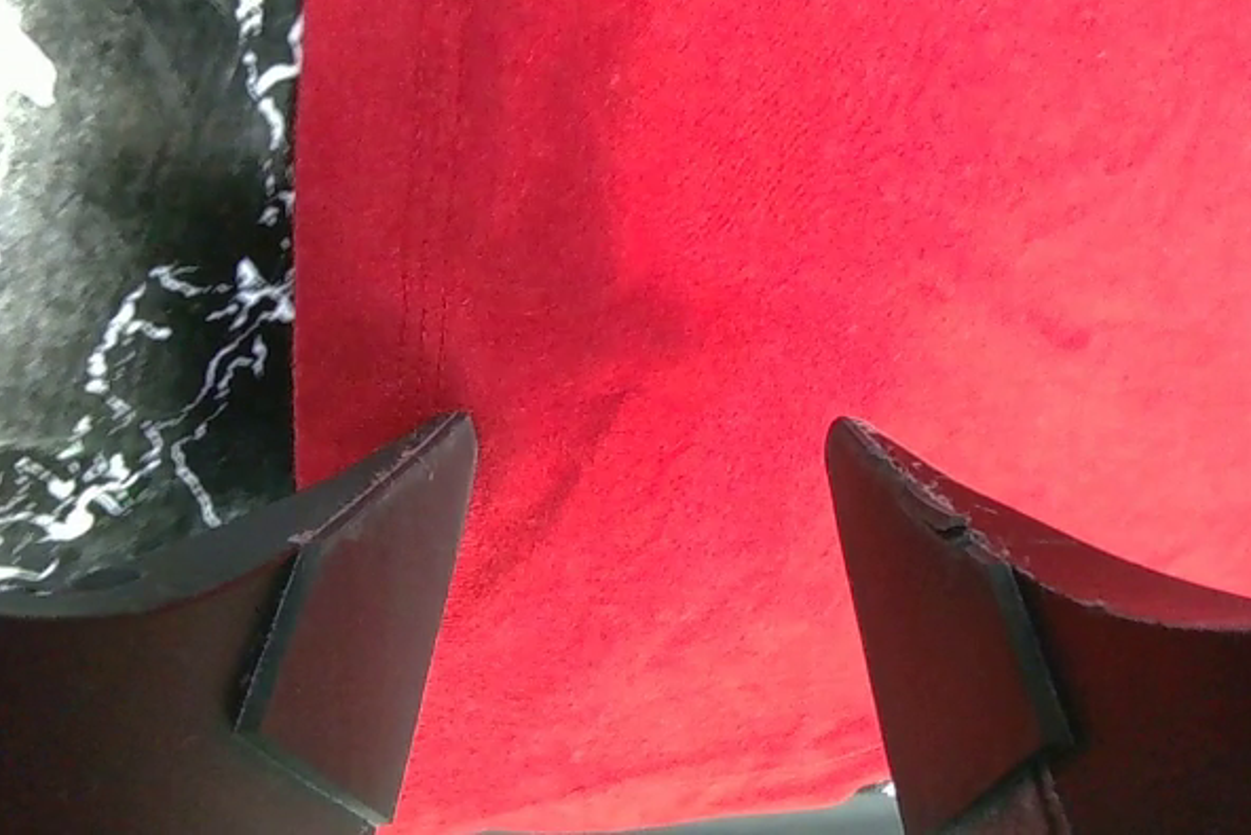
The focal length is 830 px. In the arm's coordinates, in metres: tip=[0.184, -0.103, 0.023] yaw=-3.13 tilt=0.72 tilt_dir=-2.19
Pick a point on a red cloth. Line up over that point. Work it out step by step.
Red cloth: pixel (719, 138)
Spot straight below the gripper: (604, 408)
Error right in the picture ≈ 0.024 m
Error up in the picture ≈ 0.052 m
Picture right, in the arm's axes = (cos(yaw), sin(yaw)) = (cos(-3.13), sin(-3.13)) = (-1.000, -0.012)
Picture up, in the arm's axes = (-sin(yaw), cos(yaw)) = (0.012, -1.000)
Move = error right × picture right + error up × picture up = 0.024 × (-1.000, -0.012) + 0.052 × (0.012, -1.000) = (-0.023, -0.052) m
Goal = tip + move = (0.184, -0.103) + (-0.023, -0.052) = (0.161, -0.155) m
Distance to move = √((-0.023)² + (-0.052)²) = 0.057 m
Lined up before moving (within 0.02 m)? 0.057 ≥ 0.02, so no
